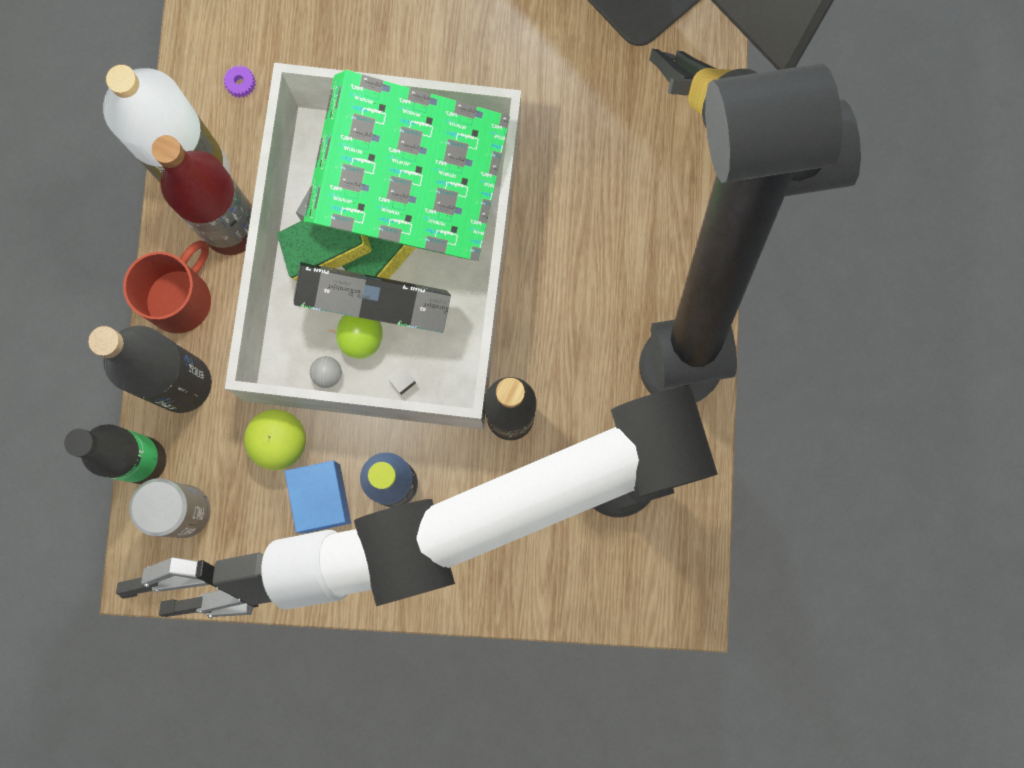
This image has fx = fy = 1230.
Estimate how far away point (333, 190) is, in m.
1.380
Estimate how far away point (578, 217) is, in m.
1.585
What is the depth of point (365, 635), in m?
2.255
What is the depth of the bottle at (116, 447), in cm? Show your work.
Real span: about 5.7 cm
Opposite edges: (109, 477), (121, 427)
Apparent span = sqrt((121 - 109)^2 + (477 - 427)^2) = 51 px
Distance = focal length * real span / apparent span = 1230 * 5.7 / 51 = 137.5 cm
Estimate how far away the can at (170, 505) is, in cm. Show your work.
Real span: about 6.2 cm
Opposite edges: (168, 536), (172, 481)
Apparent span = sqrt((172 - 168)^2 + (536 - 481)^2) = 55 px
Distance = focal length * real span / apparent span = 1230 * 6.2 / 55 = 138.7 cm
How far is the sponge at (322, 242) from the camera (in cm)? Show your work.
Real span: about 9.2 cm
Opposite edges: (283, 255), (352, 233)
Apparent span = sqrt((352 - 283)^2 + (255 - 233)^2) = 72 px
Distance = focal length * real span / apparent span = 1230 * 9.2 / 72 = 157.2 cm
